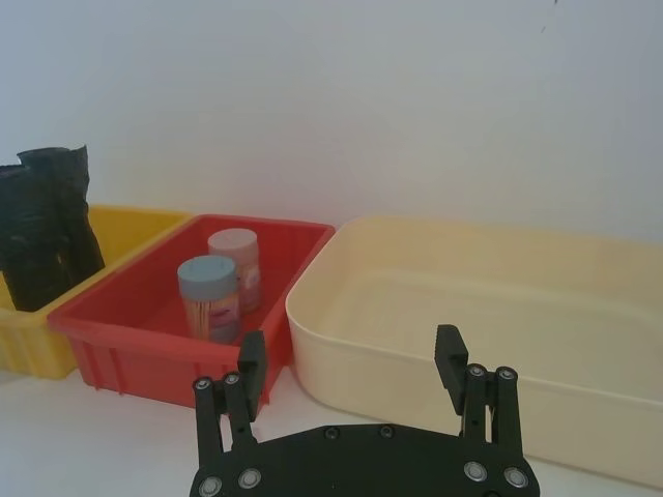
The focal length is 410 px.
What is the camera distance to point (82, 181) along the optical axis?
0.403 m

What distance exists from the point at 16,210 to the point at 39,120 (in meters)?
0.377

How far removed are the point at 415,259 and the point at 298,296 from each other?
200mm

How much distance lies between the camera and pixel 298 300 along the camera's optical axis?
357mm

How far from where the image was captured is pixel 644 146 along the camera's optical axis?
408 millimetres

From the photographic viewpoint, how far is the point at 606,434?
26.0 cm

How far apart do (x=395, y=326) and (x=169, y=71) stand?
44.6 cm

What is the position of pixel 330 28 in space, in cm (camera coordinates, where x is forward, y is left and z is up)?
(45.4, 0.3, 24.7)

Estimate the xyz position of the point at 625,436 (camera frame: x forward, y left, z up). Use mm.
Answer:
(256, -185, -120)

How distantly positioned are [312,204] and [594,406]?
40.6 centimetres

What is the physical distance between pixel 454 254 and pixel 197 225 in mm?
318

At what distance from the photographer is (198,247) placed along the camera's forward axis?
511 millimetres

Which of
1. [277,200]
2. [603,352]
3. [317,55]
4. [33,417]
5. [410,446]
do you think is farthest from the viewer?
[277,200]

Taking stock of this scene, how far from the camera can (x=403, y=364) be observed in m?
0.280

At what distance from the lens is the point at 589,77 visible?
1.297 feet

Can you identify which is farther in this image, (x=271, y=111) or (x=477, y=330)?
(x=271, y=111)

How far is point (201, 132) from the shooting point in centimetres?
57.3

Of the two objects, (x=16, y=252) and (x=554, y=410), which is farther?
(x=16, y=252)

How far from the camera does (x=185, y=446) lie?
30.7 centimetres

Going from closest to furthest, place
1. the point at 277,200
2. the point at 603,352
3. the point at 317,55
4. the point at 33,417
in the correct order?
the point at 33,417 → the point at 603,352 → the point at 317,55 → the point at 277,200

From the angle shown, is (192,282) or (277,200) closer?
(192,282)

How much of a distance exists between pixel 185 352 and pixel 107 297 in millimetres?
128

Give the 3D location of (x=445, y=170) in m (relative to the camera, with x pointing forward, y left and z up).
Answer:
(0.488, -0.135, 0.094)
